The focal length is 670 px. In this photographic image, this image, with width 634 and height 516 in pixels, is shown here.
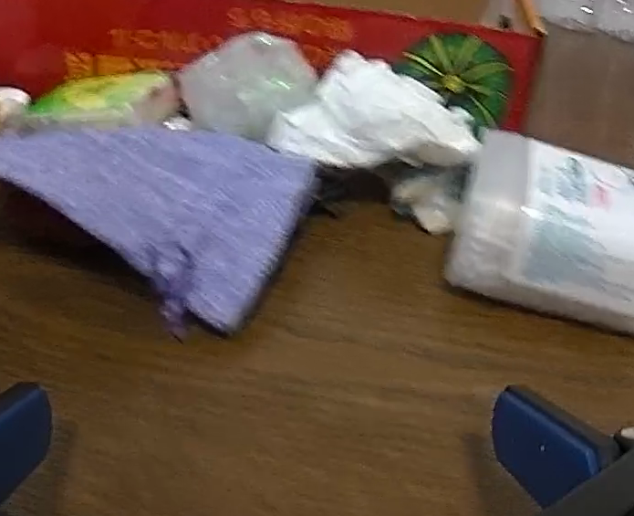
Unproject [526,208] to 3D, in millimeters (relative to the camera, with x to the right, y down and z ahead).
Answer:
(69, -16, 216)

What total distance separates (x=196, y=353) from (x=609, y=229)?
5.52 inches

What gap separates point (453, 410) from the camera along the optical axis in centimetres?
19.8

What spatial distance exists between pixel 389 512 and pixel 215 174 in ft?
0.44

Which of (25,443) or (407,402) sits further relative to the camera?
(407,402)

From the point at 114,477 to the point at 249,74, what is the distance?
173mm

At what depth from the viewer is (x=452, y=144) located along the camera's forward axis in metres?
0.27

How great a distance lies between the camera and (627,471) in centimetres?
8.0

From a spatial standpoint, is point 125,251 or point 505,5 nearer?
point 125,251

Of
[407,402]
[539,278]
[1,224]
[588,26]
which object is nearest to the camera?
[407,402]

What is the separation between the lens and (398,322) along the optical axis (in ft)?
0.76

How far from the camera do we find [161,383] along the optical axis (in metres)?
0.20

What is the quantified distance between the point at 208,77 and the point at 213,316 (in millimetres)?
113

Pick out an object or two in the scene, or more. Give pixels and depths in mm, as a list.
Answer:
- purple pouch (161,192): 226 mm

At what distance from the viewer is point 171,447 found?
0.18m

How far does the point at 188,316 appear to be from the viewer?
221 mm

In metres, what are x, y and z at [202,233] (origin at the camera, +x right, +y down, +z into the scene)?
(-0.038, -0.008, 0.224)

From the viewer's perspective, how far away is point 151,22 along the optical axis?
12.57 inches
